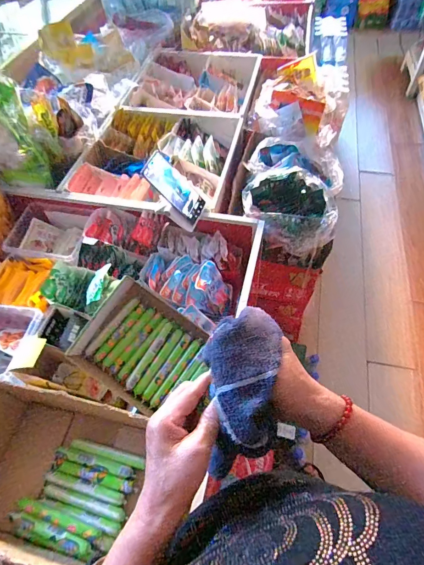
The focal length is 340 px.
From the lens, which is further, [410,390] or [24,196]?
[410,390]

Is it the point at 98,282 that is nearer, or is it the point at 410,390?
the point at 98,282

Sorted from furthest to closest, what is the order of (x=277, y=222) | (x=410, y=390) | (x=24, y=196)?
(x=410, y=390) > (x=24, y=196) > (x=277, y=222)

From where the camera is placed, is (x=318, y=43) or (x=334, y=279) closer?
(x=334, y=279)

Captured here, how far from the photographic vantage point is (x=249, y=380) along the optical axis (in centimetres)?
28.4

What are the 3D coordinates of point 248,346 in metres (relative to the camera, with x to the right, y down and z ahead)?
(0.032, 0.057, 0.299)

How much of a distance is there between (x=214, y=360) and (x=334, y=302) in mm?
1360

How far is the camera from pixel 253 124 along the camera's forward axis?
1090 mm

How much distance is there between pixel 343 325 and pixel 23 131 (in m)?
1.36

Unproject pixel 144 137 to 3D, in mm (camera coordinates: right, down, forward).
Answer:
(-212, -454, 1066)

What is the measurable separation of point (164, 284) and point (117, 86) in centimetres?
80.8

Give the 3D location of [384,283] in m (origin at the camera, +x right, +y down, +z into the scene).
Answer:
(0.836, 0.007, 1.638)

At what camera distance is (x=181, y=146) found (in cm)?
101.6

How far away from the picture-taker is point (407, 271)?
1675 millimetres

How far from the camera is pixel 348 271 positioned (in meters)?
1.67

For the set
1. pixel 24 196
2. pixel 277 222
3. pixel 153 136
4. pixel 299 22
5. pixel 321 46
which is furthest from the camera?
pixel 321 46

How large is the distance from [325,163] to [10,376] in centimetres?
96.5

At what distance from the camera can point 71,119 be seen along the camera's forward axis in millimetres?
984

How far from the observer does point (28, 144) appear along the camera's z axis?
34.98 inches

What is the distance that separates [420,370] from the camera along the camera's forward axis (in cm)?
140.2

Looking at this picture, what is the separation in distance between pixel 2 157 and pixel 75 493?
0.79 metres

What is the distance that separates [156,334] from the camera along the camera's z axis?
666 millimetres

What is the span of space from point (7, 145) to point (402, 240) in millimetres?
1846
